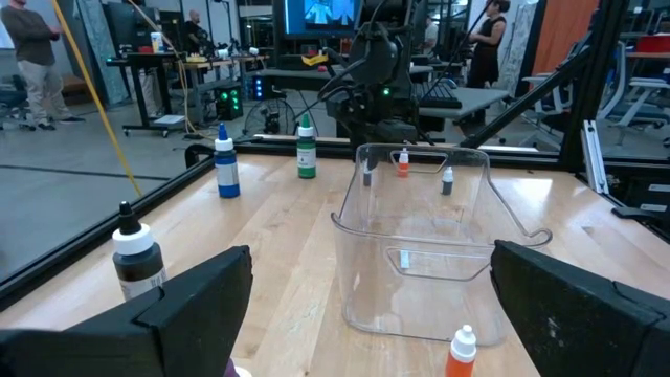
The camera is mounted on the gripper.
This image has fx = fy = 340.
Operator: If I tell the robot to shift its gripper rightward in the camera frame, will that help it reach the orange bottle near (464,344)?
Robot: yes
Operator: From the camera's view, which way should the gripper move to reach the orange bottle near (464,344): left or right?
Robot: right
